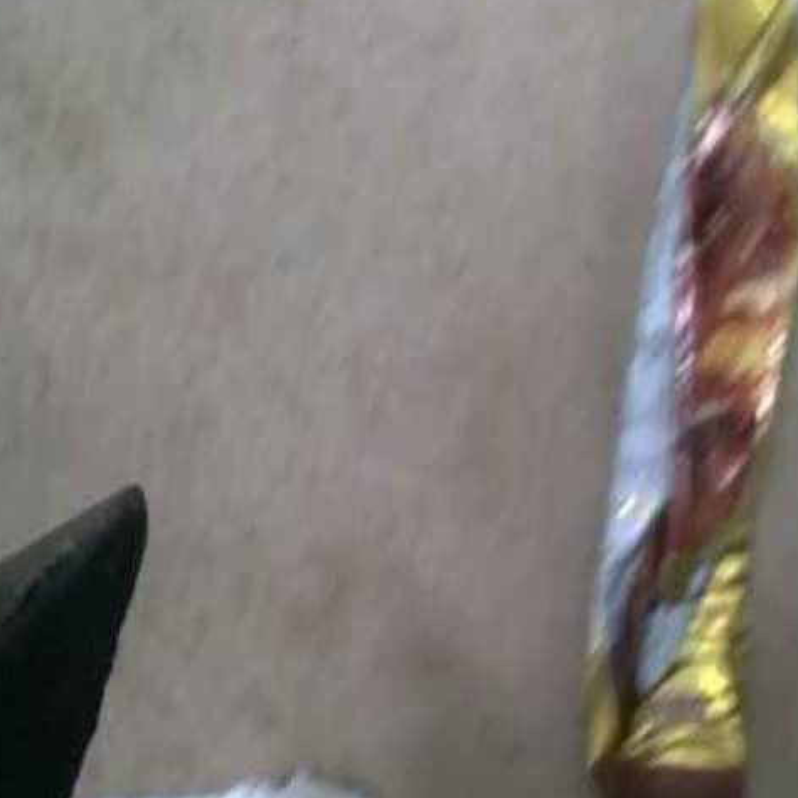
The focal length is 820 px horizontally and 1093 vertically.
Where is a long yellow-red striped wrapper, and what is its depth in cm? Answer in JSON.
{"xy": [702, 403], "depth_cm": 20.0}
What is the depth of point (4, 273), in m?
0.221
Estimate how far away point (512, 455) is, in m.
0.213
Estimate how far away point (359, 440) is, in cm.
21.4
